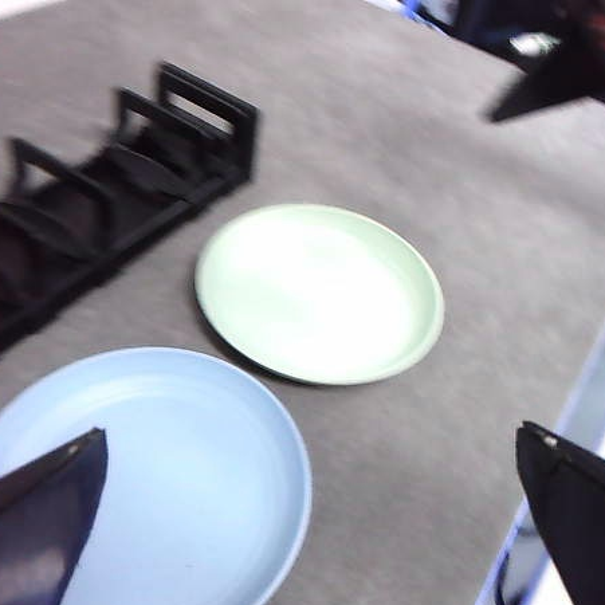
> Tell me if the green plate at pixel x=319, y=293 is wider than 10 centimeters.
Yes
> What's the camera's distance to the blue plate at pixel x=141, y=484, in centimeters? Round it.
The blue plate at pixel x=141, y=484 sits about 38 centimeters away.
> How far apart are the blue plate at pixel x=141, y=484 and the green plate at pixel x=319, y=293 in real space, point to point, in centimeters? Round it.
It's about 22 centimeters.
